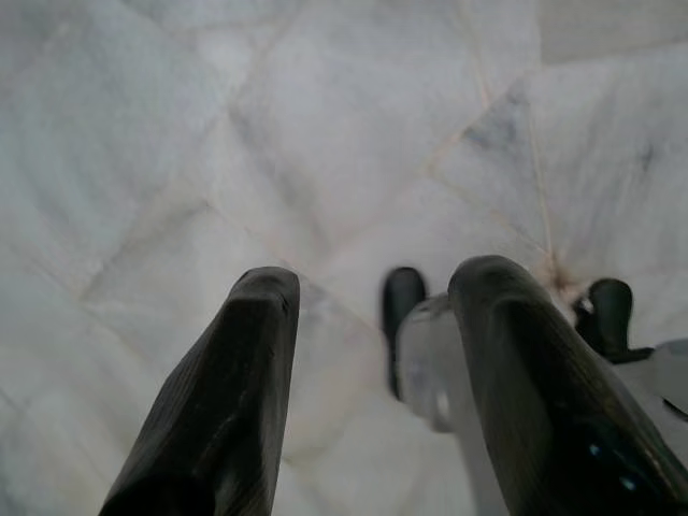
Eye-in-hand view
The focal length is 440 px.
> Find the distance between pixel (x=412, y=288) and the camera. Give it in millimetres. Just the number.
624
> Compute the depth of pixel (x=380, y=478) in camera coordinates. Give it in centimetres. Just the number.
66.4
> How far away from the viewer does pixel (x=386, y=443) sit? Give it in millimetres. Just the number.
659
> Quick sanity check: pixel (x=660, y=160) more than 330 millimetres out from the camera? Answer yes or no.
yes
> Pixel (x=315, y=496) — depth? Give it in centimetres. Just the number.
67.0
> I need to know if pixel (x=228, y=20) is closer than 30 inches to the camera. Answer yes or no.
yes
